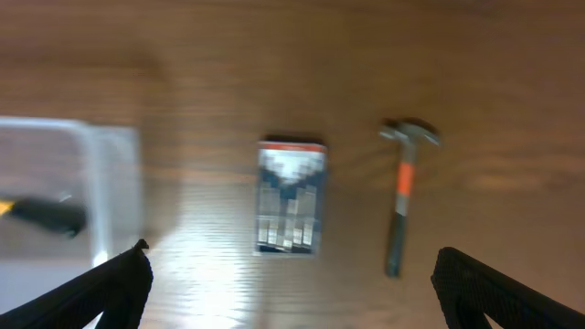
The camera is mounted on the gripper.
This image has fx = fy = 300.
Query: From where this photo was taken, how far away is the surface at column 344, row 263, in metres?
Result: about 0.359 m
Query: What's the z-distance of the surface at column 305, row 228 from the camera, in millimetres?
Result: about 344 mm
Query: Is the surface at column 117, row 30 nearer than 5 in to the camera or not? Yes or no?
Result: no
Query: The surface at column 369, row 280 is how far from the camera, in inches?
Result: about 14.3 in
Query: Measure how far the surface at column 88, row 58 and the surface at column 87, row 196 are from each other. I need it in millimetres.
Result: about 151 mm
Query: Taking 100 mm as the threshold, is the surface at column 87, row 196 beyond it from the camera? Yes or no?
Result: yes
